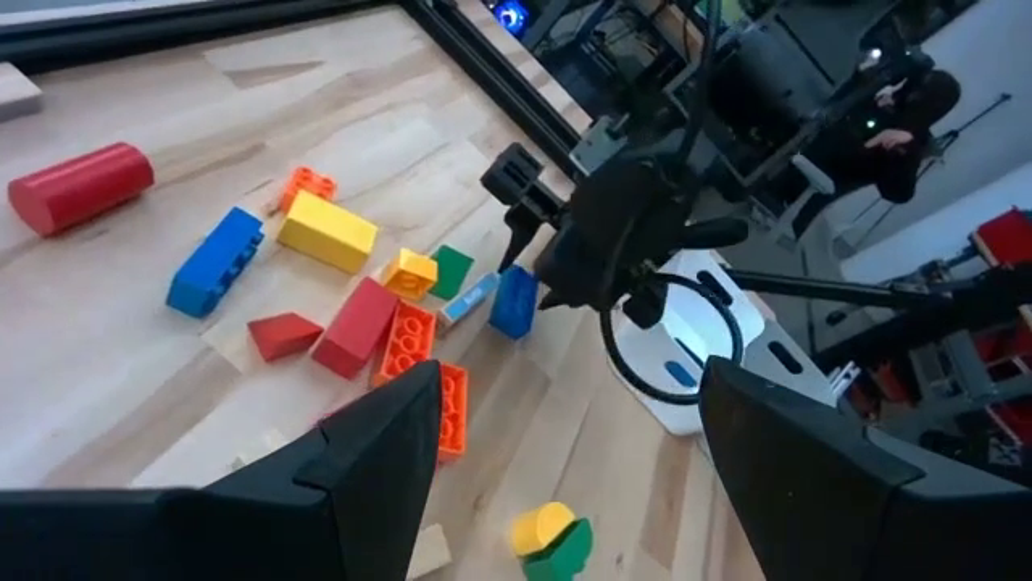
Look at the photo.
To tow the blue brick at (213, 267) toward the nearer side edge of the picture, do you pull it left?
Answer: Yes.
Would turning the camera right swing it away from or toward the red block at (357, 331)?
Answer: Away from.
